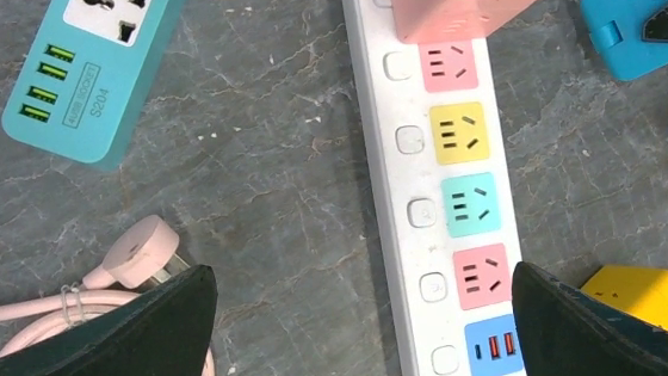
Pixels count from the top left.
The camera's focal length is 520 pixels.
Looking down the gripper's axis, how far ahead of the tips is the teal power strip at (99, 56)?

13.8cm from the fingertips.

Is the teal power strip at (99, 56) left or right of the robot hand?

That's left.

